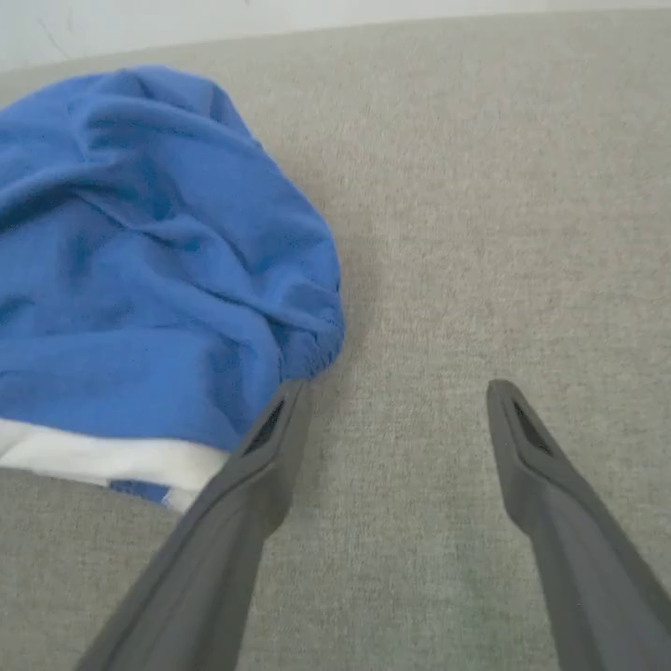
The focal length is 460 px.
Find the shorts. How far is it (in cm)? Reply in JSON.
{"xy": [86, 270], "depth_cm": 14.0}
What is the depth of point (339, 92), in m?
0.291
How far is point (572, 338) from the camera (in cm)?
17.1
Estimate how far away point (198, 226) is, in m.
0.146
